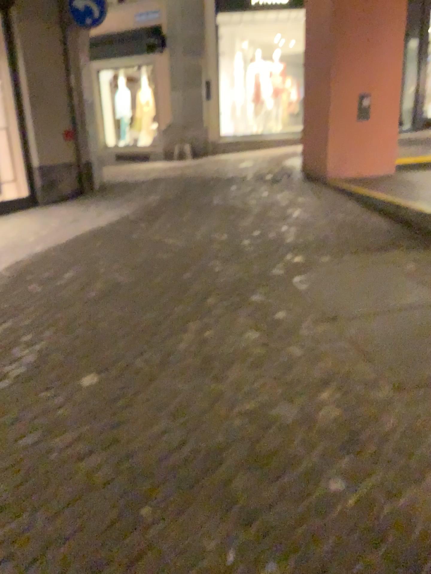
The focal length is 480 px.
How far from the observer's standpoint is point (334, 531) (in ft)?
4.83

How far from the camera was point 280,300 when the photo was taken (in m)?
3.14

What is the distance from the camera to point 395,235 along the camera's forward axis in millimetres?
4117

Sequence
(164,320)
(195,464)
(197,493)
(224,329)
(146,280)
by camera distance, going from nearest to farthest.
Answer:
(197,493) → (195,464) → (224,329) → (164,320) → (146,280)

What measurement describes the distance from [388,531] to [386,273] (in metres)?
2.17

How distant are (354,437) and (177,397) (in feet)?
2.64

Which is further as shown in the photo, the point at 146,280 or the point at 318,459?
the point at 146,280

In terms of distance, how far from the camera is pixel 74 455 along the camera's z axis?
1.91 metres

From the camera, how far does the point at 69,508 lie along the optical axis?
1656 millimetres

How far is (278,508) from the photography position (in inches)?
61.7

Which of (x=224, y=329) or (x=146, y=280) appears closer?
(x=224, y=329)

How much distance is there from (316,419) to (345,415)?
124 millimetres

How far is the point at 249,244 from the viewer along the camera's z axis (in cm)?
429

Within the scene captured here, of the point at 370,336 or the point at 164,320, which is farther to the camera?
the point at 164,320

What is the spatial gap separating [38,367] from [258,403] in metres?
1.26

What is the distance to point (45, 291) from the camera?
3764 millimetres

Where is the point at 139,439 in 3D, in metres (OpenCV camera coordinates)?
(-0.31, 0.65, 1.97)

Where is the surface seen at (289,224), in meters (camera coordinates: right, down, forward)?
(0.73, -0.55, 4.73)

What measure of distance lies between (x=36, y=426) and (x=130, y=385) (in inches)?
18.1

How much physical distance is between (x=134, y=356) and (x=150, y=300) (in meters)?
0.77

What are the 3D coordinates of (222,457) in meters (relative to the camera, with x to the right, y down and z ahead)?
(0.03, 0.67, 1.83)

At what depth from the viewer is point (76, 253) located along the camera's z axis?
4.64 metres

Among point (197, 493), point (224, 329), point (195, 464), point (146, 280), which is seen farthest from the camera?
point (146, 280)
